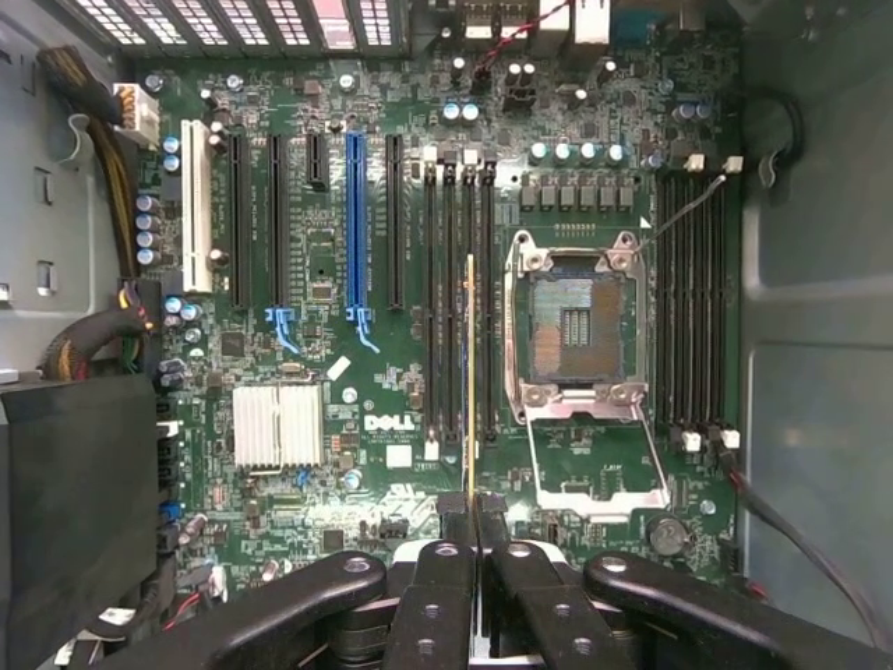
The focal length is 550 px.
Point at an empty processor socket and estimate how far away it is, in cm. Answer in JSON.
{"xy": [579, 328], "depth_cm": 29.4}
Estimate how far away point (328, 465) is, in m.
0.295
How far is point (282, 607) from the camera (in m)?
0.087
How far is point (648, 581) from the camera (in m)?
0.096
